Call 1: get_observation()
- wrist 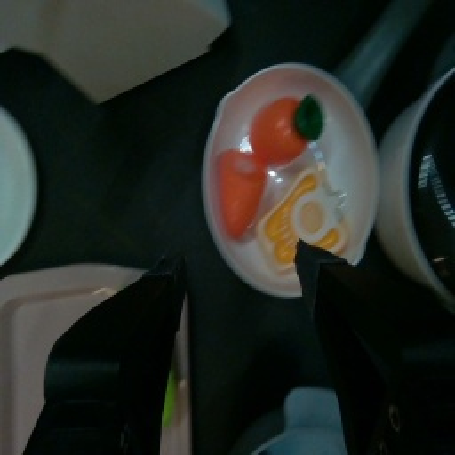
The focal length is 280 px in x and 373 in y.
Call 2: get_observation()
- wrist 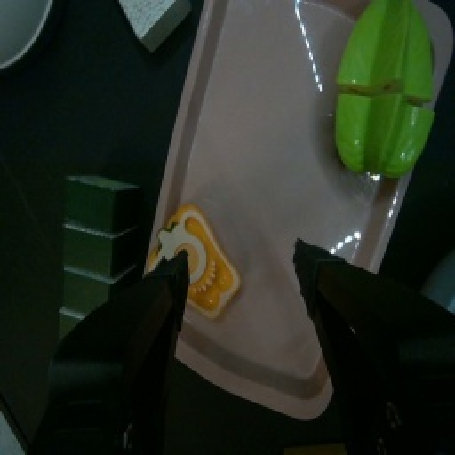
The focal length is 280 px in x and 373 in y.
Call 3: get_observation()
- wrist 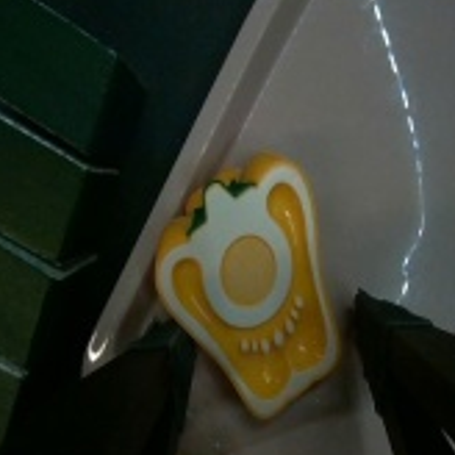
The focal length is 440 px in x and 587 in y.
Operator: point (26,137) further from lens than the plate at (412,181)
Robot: no
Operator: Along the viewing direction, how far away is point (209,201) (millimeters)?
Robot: 122
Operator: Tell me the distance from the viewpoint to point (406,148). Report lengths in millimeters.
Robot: 141
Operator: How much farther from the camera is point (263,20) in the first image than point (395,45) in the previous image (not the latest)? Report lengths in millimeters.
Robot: 89
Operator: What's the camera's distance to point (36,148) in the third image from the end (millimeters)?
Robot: 213
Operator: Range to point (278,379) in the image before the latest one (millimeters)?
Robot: 189
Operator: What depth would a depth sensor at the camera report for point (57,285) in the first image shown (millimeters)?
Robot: 200
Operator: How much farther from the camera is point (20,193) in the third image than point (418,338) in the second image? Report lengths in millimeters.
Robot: 34
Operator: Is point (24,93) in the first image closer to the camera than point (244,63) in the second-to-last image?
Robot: no
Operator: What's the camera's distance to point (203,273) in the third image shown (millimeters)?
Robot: 122
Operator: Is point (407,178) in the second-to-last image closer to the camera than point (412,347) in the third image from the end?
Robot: no
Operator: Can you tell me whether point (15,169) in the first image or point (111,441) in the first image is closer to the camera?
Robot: point (111,441) in the first image
